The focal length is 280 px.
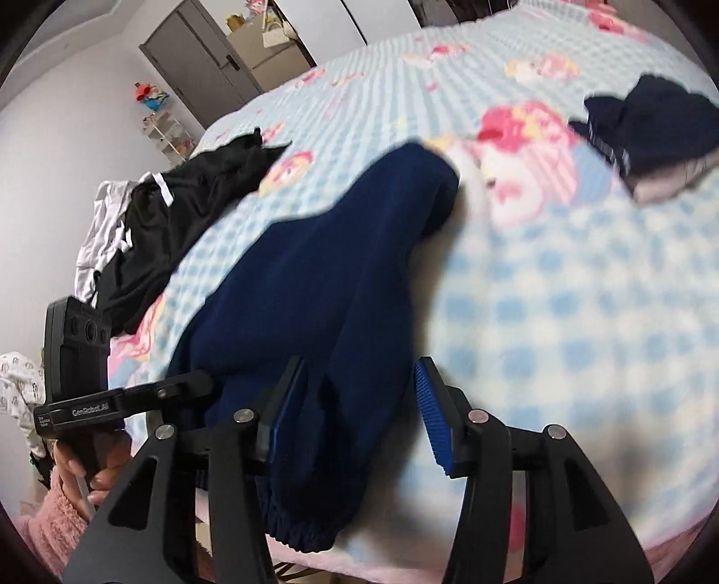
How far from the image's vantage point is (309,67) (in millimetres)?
1502

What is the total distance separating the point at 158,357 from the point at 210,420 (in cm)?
16.4

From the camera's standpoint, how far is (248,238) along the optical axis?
298 millimetres

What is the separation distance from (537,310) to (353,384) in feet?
0.323

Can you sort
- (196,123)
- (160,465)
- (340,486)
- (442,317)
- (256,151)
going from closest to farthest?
1. (160,465)
2. (340,486)
3. (442,317)
4. (256,151)
5. (196,123)

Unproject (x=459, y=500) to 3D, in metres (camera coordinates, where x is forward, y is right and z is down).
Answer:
(0.093, 0.046, 0.095)

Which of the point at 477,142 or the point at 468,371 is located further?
the point at 477,142

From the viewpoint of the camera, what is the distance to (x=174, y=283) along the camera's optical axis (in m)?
0.338

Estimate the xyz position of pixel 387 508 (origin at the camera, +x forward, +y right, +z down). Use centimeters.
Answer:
(10.3, 1.4, 10.5)

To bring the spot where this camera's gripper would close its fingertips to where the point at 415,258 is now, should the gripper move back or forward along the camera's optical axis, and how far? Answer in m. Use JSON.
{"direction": "forward", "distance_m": 0.040}

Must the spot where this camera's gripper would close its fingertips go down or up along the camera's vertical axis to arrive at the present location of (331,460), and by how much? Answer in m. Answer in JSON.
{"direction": "down", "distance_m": 0.040}

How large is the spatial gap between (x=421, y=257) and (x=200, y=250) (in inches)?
12.87

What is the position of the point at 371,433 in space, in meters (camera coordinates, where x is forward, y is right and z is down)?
(0.113, 0.006, 0.063)

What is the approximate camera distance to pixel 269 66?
1.484m

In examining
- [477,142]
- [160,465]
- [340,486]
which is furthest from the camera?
[477,142]

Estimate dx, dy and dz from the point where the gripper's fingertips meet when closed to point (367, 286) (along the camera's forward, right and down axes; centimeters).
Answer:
(1.0, 0.4, -4.0)

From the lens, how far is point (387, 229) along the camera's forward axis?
0.149 metres

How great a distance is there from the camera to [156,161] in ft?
5.952

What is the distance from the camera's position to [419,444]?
11.5cm

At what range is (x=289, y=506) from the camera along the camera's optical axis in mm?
99

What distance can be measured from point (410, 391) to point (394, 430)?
21 mm

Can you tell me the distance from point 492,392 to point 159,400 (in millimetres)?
205

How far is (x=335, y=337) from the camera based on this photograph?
143 millimetres

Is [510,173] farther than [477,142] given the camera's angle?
No

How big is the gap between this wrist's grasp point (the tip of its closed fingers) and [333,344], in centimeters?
2.1

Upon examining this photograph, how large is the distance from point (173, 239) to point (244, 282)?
30.1 centimetres

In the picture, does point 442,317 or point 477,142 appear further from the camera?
point 477,142
